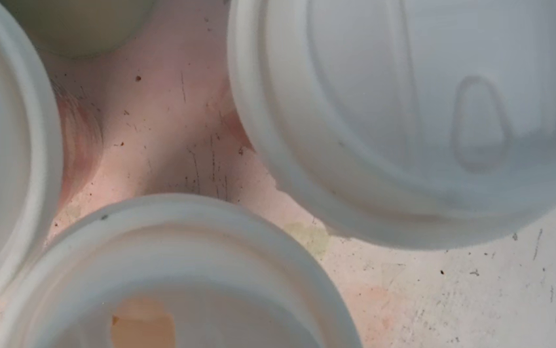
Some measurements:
[request] Quick one: the surface at (376, 230) or the surface at (37, 187), which is farther out from the camera?
[reply] the surface at (376, 230)
[request] How far is the surface at (436, 347) from where the picture was taken (centimeters)?
[reply] 31.8 centimetres
[request] please estimate depth for the surface at (29, 92)
I need it in centimeters.
[reply] 8.8 centimetres
[request] What depth does the camera see the surface at (537, 13) at (centimeters)?
[reply] 10.1 centimetres
